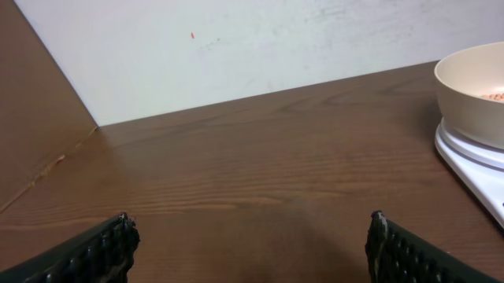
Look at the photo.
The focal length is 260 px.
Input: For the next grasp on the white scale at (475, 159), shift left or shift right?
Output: right
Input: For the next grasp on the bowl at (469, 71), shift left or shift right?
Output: right
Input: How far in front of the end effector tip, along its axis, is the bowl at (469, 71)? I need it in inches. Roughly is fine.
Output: 10 in
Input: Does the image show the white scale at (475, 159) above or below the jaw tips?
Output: above
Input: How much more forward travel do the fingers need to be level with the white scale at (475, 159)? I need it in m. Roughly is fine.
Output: 0.16 m
